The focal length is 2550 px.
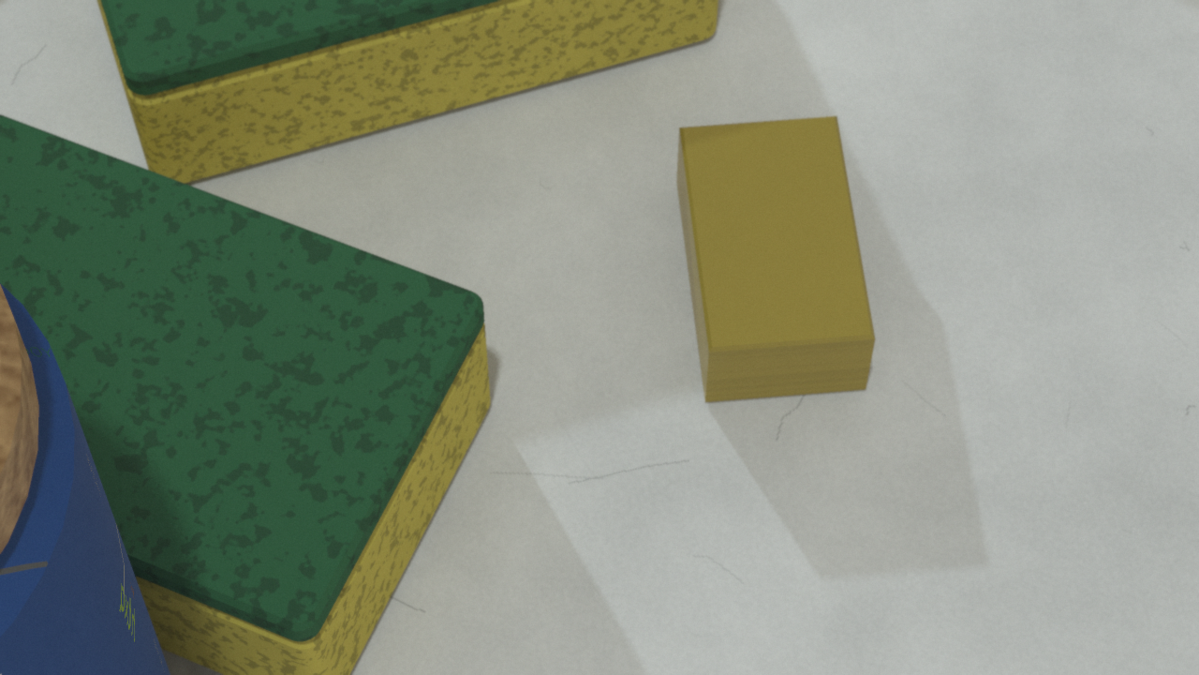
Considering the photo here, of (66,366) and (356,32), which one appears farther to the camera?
(356,32)

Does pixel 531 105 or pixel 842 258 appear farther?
pixel 531 105

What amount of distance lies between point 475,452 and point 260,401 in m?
0.050

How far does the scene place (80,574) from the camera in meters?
0.321

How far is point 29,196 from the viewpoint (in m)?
0.438

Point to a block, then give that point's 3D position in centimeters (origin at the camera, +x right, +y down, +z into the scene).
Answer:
[773, 260], at (3.1, -1.4, 45.1)

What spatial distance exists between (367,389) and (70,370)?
0.162ft

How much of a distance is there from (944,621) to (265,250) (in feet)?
0.434

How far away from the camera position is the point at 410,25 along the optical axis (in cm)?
46.5

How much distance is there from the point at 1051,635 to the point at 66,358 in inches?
6.80

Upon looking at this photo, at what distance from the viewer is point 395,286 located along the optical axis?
1.407 ft

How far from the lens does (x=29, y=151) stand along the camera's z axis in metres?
0.443

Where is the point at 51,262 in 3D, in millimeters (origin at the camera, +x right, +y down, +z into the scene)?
(-93, -13, 431)

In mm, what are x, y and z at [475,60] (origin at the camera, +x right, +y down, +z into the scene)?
(-23, -52, 478)

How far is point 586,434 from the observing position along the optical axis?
45.5 cm

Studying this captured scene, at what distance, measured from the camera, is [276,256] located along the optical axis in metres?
0.432

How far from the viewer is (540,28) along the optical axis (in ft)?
1.565

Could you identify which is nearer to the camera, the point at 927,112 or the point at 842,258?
the point at 842,258
